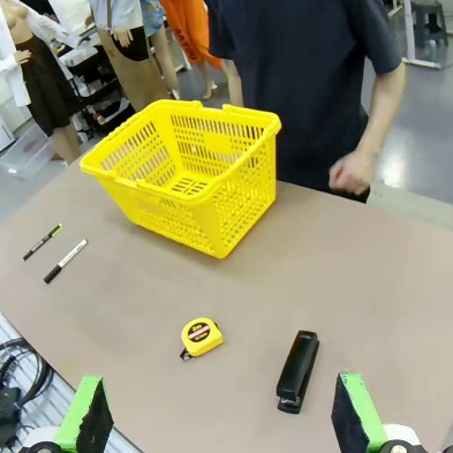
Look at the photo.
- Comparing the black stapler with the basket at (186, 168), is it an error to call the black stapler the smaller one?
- no
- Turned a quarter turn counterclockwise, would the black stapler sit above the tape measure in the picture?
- yes
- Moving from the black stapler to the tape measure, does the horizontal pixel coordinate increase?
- no
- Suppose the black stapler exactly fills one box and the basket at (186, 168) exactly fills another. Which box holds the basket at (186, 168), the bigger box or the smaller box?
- the bigger box
